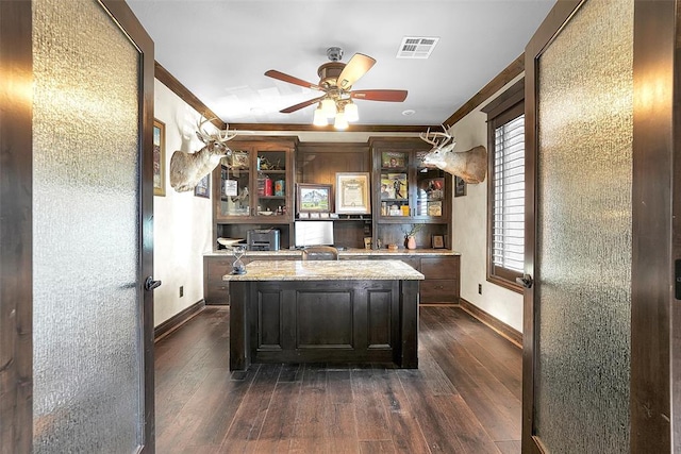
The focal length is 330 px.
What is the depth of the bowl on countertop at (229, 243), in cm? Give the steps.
Endpoints: (216, 240), (244, 242)
Actual span: about 41.5 cm
Span in pixels = sqrt((244 - 216)^2 + (242 - 240)^2) = 28 px
Distance from the camera = focal length * actual span / span in pixels = 330 * 41.5 / 28 = 489.1 cm
